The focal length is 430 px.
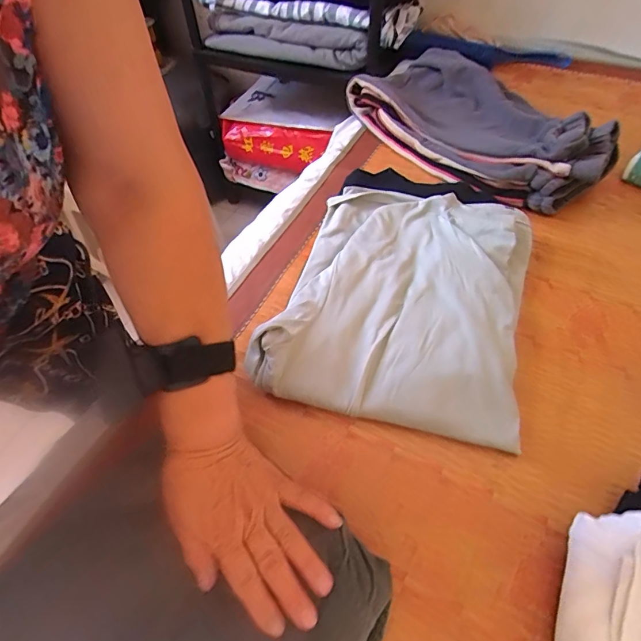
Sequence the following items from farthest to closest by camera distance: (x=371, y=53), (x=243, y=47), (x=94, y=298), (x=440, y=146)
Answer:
(x=243, y=47), (x=371, y=53), (x=440, y=146), (x=94, y=298)

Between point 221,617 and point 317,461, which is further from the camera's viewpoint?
point 317,461

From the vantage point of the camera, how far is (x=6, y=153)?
0.209 m

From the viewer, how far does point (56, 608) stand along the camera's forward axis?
1.026ft

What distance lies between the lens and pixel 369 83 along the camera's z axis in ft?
2.424

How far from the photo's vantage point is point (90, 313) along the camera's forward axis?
50.5 centimetres

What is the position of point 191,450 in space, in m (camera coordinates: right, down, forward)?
(-0.101, 0.102, 0.335)

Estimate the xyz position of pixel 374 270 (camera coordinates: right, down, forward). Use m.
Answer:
(0.066, -0.061, 0.522)

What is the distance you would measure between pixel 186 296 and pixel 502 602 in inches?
13.68

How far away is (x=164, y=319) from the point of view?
303mm

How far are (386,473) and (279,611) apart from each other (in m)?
0.155

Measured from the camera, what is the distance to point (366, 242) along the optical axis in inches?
21.31

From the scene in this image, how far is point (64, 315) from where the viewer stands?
1.505 feet

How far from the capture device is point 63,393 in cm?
52.4

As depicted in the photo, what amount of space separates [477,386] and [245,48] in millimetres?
1016

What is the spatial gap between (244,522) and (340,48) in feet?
3.240

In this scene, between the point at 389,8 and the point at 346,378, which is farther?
the point at 389,8

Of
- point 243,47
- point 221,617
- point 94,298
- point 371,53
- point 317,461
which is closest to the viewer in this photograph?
point 221,617

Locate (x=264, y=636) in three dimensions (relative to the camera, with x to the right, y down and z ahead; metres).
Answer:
(-0.040, 0.227, 0.308)

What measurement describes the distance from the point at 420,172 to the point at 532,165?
176 millimetres

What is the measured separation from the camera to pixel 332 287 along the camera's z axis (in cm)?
49.8

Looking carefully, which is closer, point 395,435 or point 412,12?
point 395,435

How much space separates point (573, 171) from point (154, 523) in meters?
0.656
